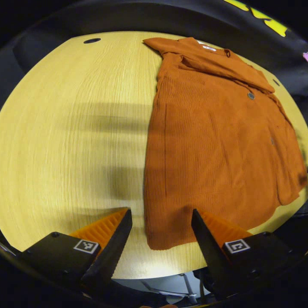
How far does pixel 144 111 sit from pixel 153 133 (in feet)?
0.14

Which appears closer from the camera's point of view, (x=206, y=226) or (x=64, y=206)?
(x=206, y=226)

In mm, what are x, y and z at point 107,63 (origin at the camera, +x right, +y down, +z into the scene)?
(-94, -199, 198)

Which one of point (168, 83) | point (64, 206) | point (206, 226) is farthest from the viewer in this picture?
point (168, 83)

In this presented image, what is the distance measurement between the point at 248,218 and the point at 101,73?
36.8cm

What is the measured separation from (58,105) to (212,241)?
26.6 centimetres

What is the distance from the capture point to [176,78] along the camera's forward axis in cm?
19.6

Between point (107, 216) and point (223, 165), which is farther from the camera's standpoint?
point (223, 165)

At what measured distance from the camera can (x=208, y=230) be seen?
8.9 cm

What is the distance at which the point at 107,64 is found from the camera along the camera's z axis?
197mm

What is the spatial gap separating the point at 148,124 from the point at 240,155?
147 mm

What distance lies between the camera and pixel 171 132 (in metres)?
0.17

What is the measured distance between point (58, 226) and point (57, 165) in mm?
93

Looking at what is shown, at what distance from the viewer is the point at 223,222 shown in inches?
3.85

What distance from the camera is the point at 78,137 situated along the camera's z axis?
0.513ft

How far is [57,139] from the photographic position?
0.15m

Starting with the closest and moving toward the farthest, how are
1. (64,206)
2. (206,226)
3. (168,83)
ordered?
(206,226) < (64,206) < (168,83)

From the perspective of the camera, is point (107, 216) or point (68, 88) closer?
point (107, 216)

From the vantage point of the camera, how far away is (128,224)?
128 mm

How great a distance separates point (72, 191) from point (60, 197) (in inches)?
0.85

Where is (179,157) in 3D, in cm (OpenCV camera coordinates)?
(3.0, 0.5, 16.0)

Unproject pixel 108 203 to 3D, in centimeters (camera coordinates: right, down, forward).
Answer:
(-5.4, 6.5, 14.3)

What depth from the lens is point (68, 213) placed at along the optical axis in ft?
0.43
